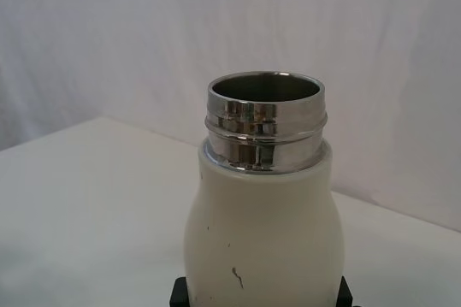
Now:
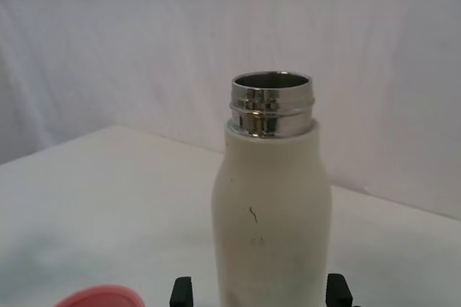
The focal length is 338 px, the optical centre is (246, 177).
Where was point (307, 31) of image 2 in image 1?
[313, 19]
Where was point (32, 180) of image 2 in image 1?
[3, 180]
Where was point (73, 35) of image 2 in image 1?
[53, 17]
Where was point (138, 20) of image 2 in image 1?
[124, 3]
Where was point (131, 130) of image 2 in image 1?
[117, 123]
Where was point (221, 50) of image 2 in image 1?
[215, 39]
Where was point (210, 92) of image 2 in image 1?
[202, 86]
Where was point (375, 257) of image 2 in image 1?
[385, 284]
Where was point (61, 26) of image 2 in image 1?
[40, 7]
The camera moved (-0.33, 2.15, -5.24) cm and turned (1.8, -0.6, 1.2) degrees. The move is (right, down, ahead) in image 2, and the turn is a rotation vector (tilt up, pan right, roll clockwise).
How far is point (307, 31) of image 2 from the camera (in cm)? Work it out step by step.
Same point in image 1: (313, 19)
Lens distortion: small
Without the rotation = (313, 19) rotated by (-1.8, 0.6, -1.2) degrees = (313, 30)
Disparity in x = 313 - 307 = 6 px, too small to triangulate
Depth ~ 43.0 cm
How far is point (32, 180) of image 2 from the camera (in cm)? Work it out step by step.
Same point in image 1: (3, 180)
Lens distortion: small
Without the rotation = (3, 180) rotated by (-1.8, 0.6, -1.2) degrees = (8, 196)
Disparity in x = 8 - 32 = -24 px
Pixels from centre = 8 - 246 = -238 px
Depth = (focal length * move right - pixels from centre * move ahead) / disparity = (338 * (-0.33) - (-238) * (-5.24)) / (-24) = (-111.54 - 1247.12) / (-24) = -1358.66 / (-24) = 56.6 cm
